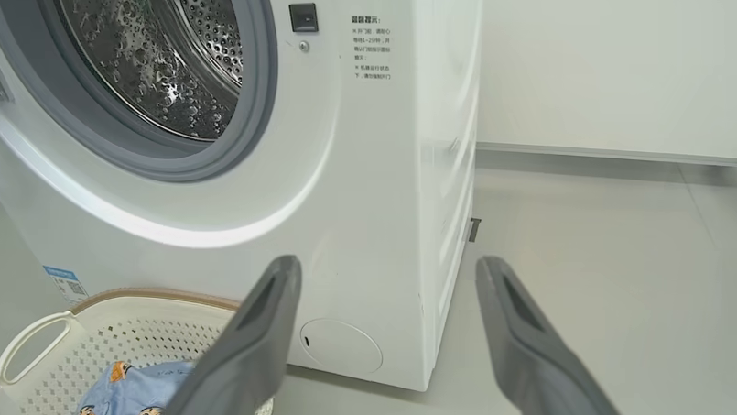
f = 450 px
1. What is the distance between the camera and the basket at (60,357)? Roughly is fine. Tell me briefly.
Its depth is about 537 mm.
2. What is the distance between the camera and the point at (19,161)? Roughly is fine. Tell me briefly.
Its depth is about 529 mm.
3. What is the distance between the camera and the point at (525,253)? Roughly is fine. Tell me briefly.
Its depth is about 814 mm.
